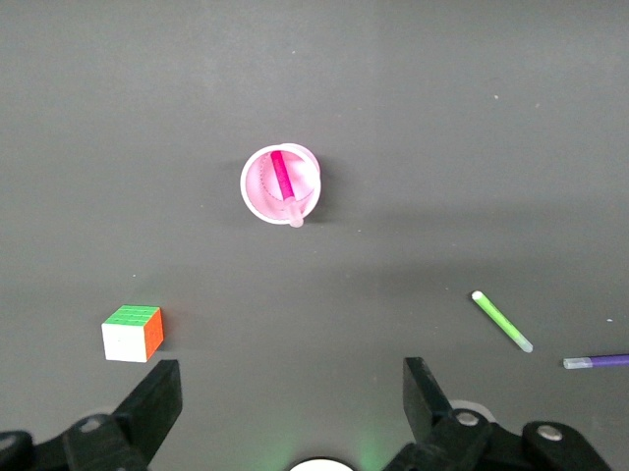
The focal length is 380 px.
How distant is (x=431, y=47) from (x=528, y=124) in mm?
160

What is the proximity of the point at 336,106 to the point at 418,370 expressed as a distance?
422 millimetres

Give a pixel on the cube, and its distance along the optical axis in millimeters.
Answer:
(132, 333), 542 millimeters

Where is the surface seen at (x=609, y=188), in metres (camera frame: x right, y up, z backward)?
(0.395, 0.069, -0.510)

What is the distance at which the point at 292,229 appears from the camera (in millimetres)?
547

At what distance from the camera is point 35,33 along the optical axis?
1.586 ft

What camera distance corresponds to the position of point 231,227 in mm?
550

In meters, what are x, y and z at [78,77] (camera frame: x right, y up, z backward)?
(-0.315, 0.215, -0.497)

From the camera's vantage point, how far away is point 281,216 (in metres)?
0.463

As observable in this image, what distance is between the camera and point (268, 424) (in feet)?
2.145

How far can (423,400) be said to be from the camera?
12.1 cm

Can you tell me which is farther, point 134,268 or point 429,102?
point 134,268

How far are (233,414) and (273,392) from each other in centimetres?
8.8

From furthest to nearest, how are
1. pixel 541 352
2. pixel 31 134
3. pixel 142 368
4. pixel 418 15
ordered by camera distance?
pixel 142 368 > pixel 541 352 > pixel 31 134 > pixel 418 15

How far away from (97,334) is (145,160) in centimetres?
30.2

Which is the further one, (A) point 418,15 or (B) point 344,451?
(B) point 344,451

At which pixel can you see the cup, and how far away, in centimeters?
[258, 196], 47.9 centimeters

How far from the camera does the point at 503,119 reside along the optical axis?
1.608ft

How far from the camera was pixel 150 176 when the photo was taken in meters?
0.533
